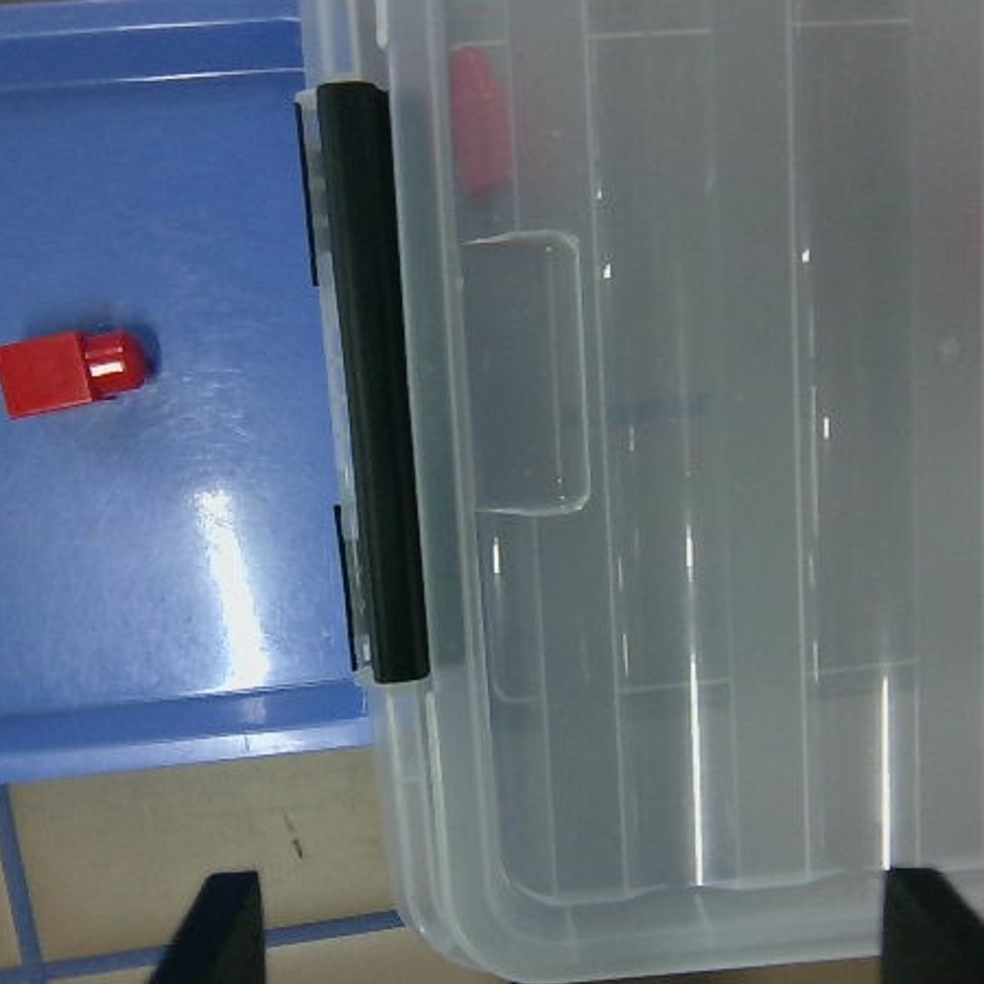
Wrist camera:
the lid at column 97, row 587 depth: 47.4 centimeters
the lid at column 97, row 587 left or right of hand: Left
